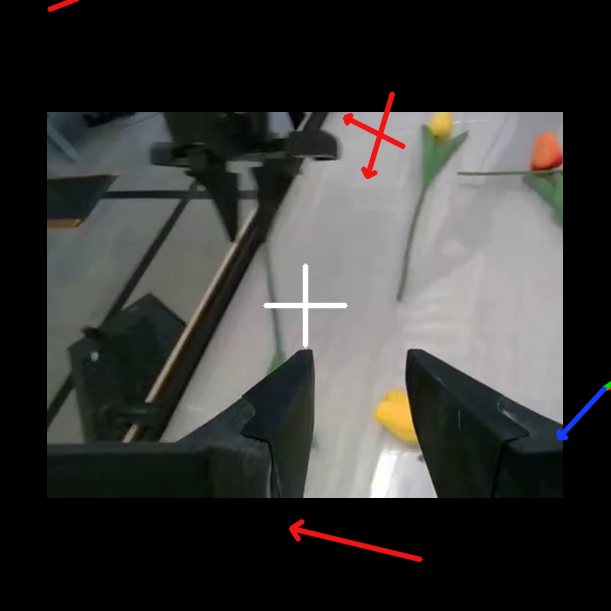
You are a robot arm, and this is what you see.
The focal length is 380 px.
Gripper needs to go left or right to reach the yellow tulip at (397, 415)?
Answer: right
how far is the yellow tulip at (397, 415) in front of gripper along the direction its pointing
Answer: about 16.9 cm
